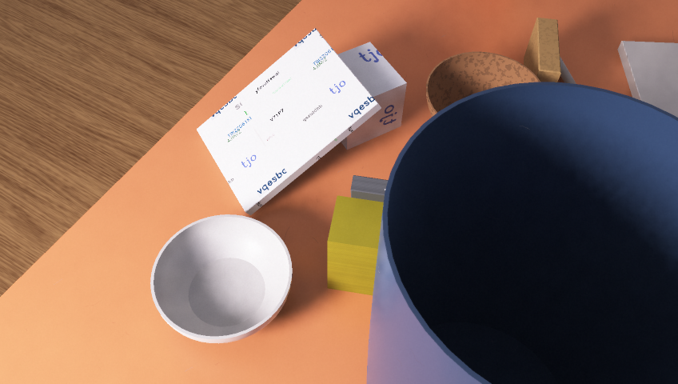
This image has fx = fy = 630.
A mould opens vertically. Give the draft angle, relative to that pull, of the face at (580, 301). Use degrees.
2°
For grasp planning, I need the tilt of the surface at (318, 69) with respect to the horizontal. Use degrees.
28°
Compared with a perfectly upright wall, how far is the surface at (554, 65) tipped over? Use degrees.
90°
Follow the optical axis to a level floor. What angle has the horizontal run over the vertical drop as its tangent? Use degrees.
36°
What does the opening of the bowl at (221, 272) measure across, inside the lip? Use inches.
3.4 inches
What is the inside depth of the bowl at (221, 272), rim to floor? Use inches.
1.0 inches
